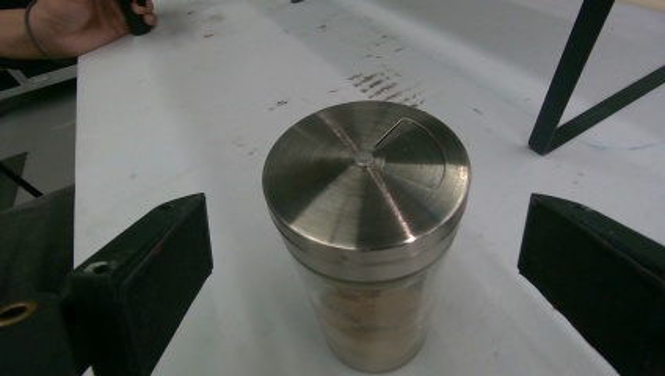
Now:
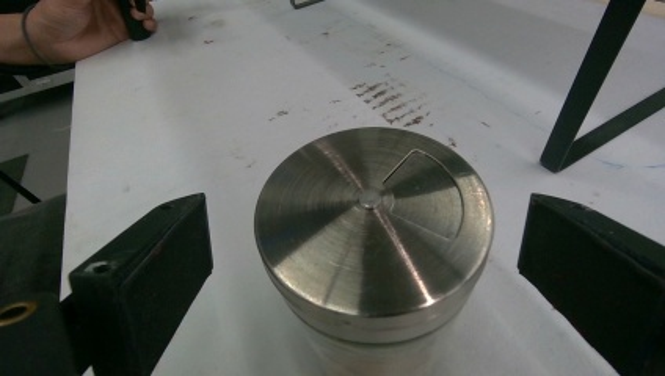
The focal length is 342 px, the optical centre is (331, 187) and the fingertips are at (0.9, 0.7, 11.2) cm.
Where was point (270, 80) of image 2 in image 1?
[269, 72]
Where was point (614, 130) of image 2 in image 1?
[599, 115]
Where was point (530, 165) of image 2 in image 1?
[519, 148]
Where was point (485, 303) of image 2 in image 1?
[473, 273]
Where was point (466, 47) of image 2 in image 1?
[459, 39]
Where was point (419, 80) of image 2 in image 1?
[414, 70]
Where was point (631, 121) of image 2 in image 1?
[616, 106]
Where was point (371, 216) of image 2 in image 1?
[365, 173]
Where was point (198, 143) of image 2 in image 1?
[201, 132]
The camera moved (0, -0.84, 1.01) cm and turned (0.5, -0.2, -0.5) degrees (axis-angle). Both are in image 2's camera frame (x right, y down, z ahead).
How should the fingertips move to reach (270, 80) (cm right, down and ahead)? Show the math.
Match in image 1: (269, 72)
Lens distortion: small
Corrected for the turn = (269, 72) rotated by (-0.5, 0.2, 0.5) degrees = (271, 75)
Parallax in y = 75 - 80 = -5 px, too small to triangulate
Estimated depth ~ 31.0 cm
Right of the camera = (x - centre x) * depth / focal length = (270 - 331) * 31.0 / 342 = -5.5 cm
Down from the camera = (y - centre y) * depth / focal length = (80 - 187) * 31.0 / 342 = -9.7 cm
Offset = (right, down, depth) - fingertips = (-5.5, -9.7, 31.0) - (0.9, 0.7, 11.2) = (-6.4, -10.4, 19.8) cm
Would the fingertips close on that exact spot? no
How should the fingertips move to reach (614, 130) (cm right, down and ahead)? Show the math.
Match in image 1: (599, 115)
Lens distortion: small, but the shift is too small to rely on once the turn is undone
Estimated depth ~ 21.4 cm
Right of the camera = (x - centre x) * depth / focal length = (614 - 331) * 21.4 / 342 = 17.7 cm
Down from the camera = (y - centre y) * depth / focal length = (130 - 187) * 21.4 / 342 = -3.6 cm
Offset = (right, down, depth) - fingertips = (17.7, -3.6, 21.4) - (0.9, 0.7, 11.2) = (16.8, -4.3, 10.2) cm
Would the fingertips close on that exact spot? no
